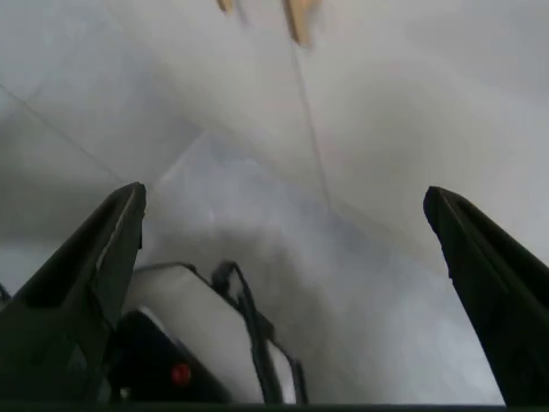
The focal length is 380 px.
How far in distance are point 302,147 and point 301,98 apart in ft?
0.44

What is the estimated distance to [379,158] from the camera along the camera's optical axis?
43.3cm

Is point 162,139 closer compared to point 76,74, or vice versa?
point 76,74

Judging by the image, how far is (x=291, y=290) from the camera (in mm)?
798

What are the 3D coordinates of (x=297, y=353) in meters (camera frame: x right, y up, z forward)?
(0.046, -0.294, 0.757)

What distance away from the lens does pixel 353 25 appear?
0.28 metres

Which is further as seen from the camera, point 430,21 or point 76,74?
point 76,74

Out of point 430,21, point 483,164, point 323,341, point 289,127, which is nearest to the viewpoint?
point 430,21

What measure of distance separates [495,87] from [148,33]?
1.704ft

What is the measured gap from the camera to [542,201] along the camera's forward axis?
1.021 ft

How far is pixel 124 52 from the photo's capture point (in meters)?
0.70

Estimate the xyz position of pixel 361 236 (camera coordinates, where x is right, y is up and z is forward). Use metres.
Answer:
(0.183, -0.064, 0.803)

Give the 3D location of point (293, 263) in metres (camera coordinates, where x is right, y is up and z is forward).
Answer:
(0.039, -0.124, 0.816)

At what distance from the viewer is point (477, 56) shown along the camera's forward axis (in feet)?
0.77

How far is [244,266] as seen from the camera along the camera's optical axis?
33.15 inches

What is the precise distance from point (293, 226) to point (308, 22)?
57.0cm

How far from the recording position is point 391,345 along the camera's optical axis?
719 mm

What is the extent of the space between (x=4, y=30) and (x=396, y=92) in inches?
22.32

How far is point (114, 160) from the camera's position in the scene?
827mm

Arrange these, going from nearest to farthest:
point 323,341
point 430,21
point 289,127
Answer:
point 430,21 → point 289,127 → point 323,341

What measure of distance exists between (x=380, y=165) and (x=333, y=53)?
0.16 metres

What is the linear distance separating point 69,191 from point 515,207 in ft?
2.57

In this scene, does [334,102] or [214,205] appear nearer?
[334,102]
